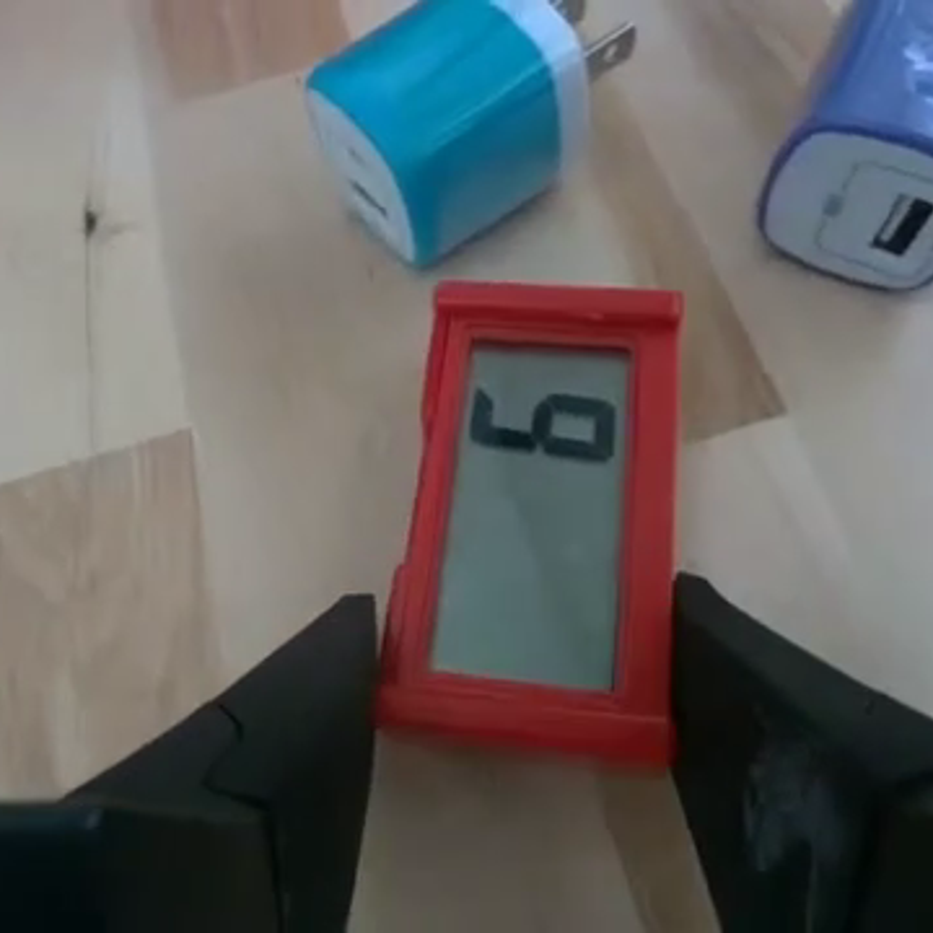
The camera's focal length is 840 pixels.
the red-framed display seen at (535, 527) depth (centimeters): 9.9
the red-framed display seen at (535, 527) width across (centimeters): 3.0
the red-framed display seen at (535, 527) actual length (centimeters): 5.5
